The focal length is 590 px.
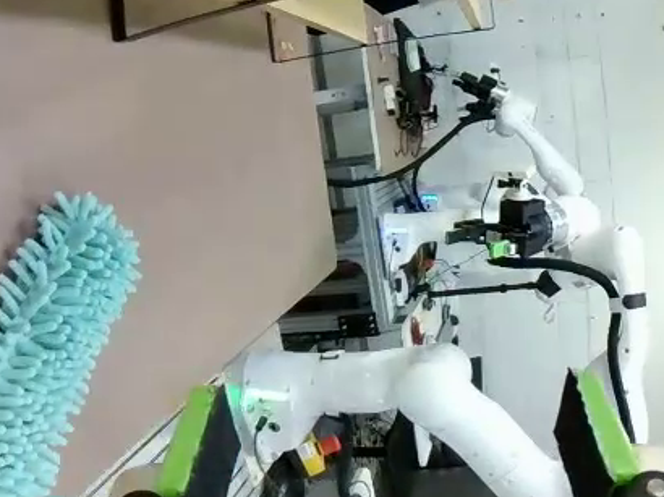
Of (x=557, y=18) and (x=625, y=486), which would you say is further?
(x=557, y=18)

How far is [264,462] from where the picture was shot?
3.433ft

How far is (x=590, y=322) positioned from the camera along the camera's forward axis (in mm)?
3553

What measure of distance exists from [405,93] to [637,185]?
1.824 m

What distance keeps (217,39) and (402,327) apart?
61.54 inches

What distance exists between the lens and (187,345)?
2.136 ft

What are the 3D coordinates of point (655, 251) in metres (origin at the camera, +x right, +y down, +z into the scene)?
(2.026, 0.023, 3.316)

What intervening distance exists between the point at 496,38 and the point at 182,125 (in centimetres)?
314.2

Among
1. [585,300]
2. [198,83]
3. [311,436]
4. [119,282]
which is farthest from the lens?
[585,300]

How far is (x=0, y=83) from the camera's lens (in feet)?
1.347

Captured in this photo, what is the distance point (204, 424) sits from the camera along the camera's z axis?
0.124 meters

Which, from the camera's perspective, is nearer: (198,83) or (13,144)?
(13,144)

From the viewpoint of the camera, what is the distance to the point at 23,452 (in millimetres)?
361

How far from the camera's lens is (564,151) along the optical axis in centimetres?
338.8

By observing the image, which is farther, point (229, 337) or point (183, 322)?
point (229, 337)

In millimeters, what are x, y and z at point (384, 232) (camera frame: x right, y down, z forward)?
(186, -58, 2085)

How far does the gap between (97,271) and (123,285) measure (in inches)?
1.45

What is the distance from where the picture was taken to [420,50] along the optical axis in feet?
8.852

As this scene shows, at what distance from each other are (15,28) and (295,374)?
2.414ft

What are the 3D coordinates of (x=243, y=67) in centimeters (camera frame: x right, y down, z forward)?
(-13.3, -26.5, 83.3)

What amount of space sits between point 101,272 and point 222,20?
0.460 metres

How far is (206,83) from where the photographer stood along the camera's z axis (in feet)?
2.384

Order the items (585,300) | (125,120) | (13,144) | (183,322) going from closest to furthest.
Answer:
(13,144) < (125,120) < (183,322) < (585,300)
